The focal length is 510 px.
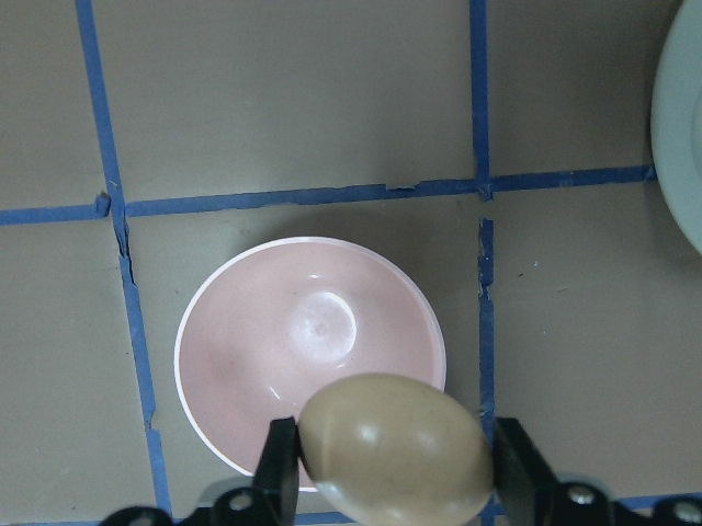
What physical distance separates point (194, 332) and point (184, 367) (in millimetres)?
20

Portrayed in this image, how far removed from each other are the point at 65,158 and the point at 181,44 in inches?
4.32

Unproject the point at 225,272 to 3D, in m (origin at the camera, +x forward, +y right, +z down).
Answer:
(0.286, -0.073, 0.006)

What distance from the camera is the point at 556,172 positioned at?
1.056 feet

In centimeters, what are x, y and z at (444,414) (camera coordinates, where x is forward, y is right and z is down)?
(14.2, 2.5, 4.3)

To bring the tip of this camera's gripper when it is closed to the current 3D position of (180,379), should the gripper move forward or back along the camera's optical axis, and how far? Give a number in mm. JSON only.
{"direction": "forward", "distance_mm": 122}

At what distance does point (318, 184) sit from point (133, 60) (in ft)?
0.469

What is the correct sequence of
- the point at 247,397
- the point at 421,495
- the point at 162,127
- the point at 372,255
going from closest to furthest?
1. the point at 421,495
2. the point at 372,255
3. the point at 247,397
4. the point at 162,127

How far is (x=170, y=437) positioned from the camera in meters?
0.359

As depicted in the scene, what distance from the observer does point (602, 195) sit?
0.323m

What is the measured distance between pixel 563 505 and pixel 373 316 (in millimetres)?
219

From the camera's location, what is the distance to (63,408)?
354 mm

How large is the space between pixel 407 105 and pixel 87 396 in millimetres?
295

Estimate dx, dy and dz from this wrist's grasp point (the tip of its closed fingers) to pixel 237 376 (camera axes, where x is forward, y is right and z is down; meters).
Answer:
(0.152, -0.085, 0.012)

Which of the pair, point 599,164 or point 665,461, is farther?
point 665,461

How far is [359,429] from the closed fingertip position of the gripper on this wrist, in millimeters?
29

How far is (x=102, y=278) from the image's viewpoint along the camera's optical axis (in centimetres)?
35.0

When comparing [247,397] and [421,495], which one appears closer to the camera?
[421,495]

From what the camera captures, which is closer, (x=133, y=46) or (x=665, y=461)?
(x=133, y=46)

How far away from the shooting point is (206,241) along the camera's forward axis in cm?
34.5

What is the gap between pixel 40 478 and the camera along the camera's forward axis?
359 mm

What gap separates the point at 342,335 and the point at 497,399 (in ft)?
0.381

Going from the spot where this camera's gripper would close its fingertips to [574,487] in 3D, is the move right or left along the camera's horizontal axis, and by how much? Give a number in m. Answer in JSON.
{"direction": "right", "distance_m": 0.036}

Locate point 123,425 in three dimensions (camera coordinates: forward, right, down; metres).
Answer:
(0.355, -0.163, 0.115)

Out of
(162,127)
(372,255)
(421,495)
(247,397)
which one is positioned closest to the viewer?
(421,495)

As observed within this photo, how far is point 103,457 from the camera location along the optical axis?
355mm

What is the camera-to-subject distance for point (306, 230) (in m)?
0.342
